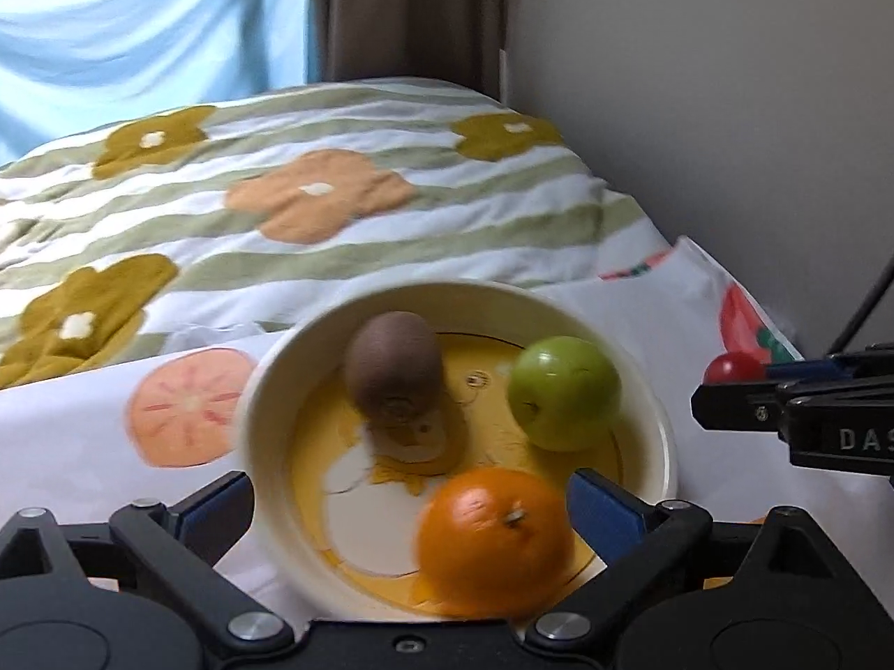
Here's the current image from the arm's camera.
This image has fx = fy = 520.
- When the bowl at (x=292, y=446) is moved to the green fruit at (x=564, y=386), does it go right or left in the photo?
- Right.
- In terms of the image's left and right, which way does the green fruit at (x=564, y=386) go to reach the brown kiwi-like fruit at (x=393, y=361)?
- Left.
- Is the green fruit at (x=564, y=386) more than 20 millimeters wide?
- Yes.
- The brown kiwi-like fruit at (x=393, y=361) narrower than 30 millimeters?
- No.
